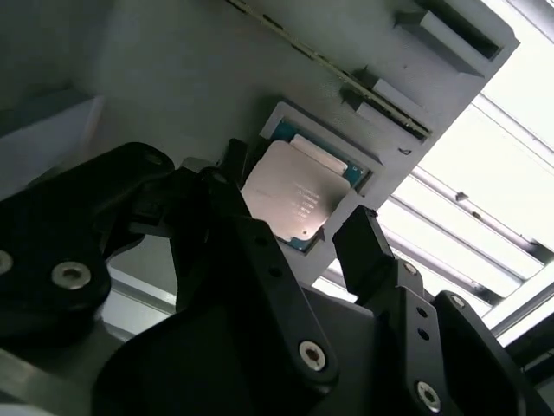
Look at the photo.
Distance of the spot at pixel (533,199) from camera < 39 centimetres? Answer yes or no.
Yes.

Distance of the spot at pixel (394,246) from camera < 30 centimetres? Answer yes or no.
Yes.

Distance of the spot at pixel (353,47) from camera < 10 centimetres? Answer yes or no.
No.

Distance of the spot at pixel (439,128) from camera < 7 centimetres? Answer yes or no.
No.

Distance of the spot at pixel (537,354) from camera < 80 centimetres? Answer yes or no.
No.

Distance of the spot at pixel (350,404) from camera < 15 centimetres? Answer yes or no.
Yes.

